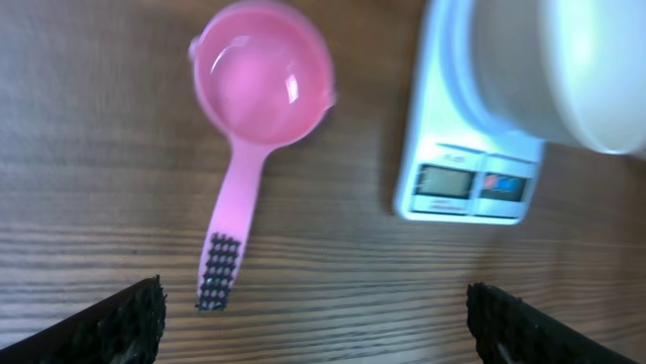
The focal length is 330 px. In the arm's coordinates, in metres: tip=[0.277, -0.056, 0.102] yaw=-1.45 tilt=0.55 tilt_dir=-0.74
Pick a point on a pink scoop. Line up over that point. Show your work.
Pink scoop: at (263, 74)
Where the gripper would land: (251, 228)
Gap right in the image ≈ 0.015 m
Gap up in the image ≈ 0.087 m
Image right, in the arm's axes = (cos(yaw), sin(yaw)) = (cos(-1.45), sin(-1.45)) = (0.121, -0.993)
Image up, in the arm's axes = (-sin(yaw), cos(yaw)) = (0.993, 0.121)
Move = gap right × image right + gap up × image up = 0.015 × (0.121, -0.993) + 0.087 × (0.993, 0.121) = (0.088, -0.004) m
Goal = tip + move = (0.277, -0.056) + (0.088, -0.004) = (0.365, -0.060) m
Distance to move = √(0.088² + (-0.004)²) = 0.088 m
Already lined up (within 0.02 m)? 0.088 ≥ 0.02, so no
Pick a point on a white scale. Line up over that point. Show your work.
White scale: at (471, 158)
Where the gripper would land: (251, 228)
Gap right in the image ≈ 0.182 m
Gap up in the image ≈ 0.036 m
Image right, in the arm's axes = (cos(yaw), sin(yaw)) = (cos(-1.45), sin(-1.45)) = (0.121, -0.993)
Image up, in the arm's axes = (-sin(yaw), cos(yaw)) = (0.993, 0.121)
Move = gap right × image right + gap up × image up = 0.182 × (0.121, -0.993) + 0.036 × (0.993, 0.121) = (0.058, -0.176) m
Goal = tip + move = (0.277, -0.056) + (0.058, -0.176) = (0.335, -0.232) m
Distance to move = √(0.058² + (-0.176)²) = 0.185 m
Already lined up (within 0.02 m)? 0.185 ≥ 0.02, so no
